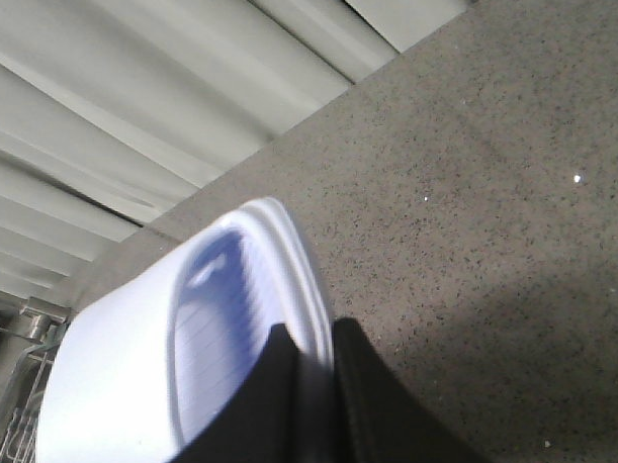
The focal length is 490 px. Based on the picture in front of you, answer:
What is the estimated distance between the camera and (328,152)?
60.8 cm

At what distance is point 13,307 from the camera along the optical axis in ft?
4.90

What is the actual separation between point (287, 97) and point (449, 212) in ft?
1.13

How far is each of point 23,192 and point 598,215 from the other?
0.97 meters

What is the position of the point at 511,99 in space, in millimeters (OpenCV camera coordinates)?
(172, -112, 419)

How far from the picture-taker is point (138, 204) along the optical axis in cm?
96.7

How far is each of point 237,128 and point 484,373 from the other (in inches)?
21.04

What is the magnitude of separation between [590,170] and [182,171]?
646 millimetres

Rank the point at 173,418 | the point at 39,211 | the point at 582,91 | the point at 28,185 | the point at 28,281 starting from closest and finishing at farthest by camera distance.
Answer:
the point at 173,418 < the point at 582,91 < the point at 28,185 < the point at 39,211 < the point at 28,281

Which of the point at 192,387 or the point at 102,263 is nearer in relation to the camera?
the point at 192,387

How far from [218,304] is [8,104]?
72.7 cm

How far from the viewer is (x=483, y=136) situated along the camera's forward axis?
0.42 metres

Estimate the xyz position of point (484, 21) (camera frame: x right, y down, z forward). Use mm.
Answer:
(176, -210, 493)

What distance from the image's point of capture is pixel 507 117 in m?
0.41

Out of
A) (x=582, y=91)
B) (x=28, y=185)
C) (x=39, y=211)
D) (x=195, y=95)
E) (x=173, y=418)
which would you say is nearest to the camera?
(x=173, y=418)

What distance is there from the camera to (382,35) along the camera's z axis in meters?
0.58

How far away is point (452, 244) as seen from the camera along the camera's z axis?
15.61 inches

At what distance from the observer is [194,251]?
156 millimetres

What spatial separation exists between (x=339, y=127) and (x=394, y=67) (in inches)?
3.80

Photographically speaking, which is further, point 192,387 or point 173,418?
point 192,387

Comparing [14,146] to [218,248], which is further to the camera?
[14,146]

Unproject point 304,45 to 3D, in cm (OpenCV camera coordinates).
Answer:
(-0.5, -23.0, 61.2)

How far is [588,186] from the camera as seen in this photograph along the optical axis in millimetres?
332
